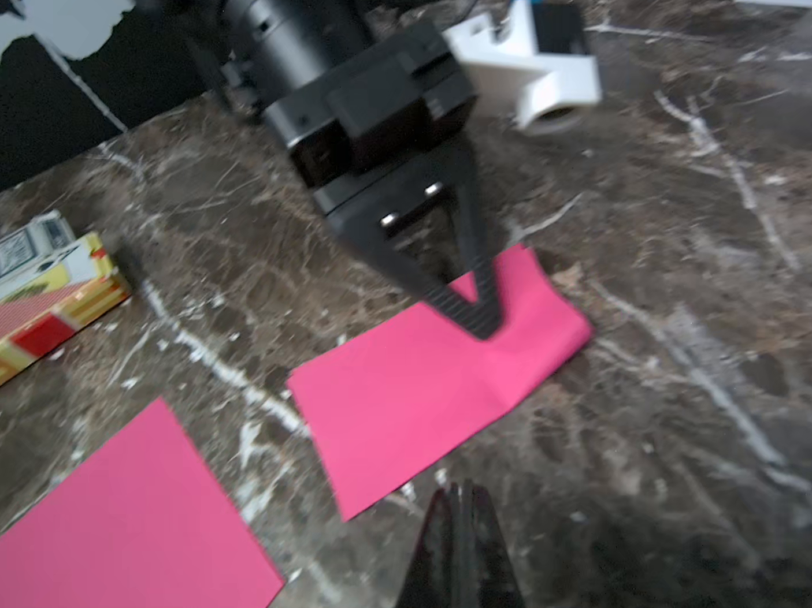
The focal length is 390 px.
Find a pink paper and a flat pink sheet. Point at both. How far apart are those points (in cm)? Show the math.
Pink paper: pixel (432, 391), depth ≈ 16.9 cm
Flat pink sheet: pixel (103, 521), depth ≈ 16.4 cm
Difference in the image plane ≈ 14.8 cm
Depth difference = 16.9 - 16.4 = 0.5 cm
Straight-line distance = √(difference in the image plane² + depth difference²) = √(14.8² + 0.5²) = 14.8 cm
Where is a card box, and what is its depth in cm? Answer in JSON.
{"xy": [8, 317], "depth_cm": 23.5}
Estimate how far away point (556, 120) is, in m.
0.190
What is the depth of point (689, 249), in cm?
19.4
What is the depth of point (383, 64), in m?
0.130
